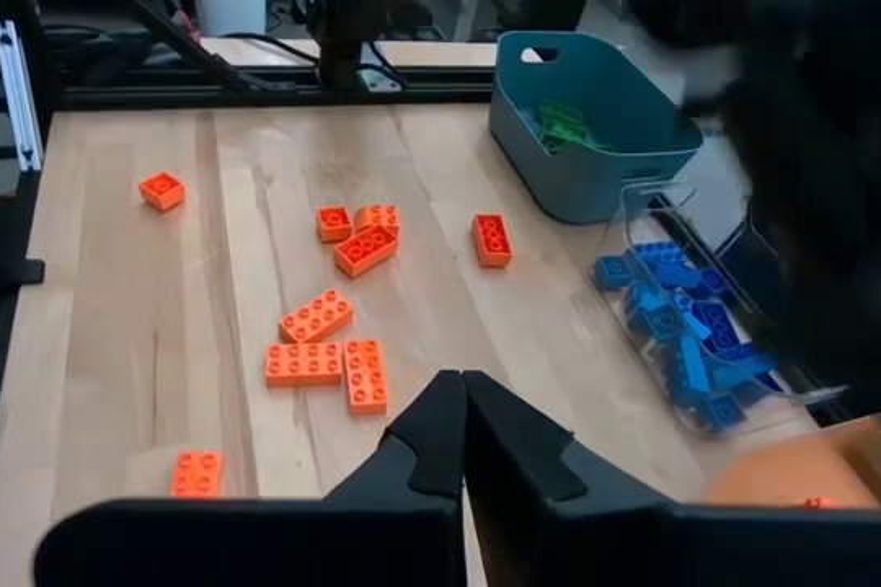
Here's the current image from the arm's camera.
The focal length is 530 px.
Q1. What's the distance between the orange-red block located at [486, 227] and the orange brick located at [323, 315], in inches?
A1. 8.6

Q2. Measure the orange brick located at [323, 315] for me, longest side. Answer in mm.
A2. 68

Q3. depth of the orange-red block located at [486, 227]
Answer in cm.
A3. 59.7

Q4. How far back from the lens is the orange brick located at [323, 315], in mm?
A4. 488

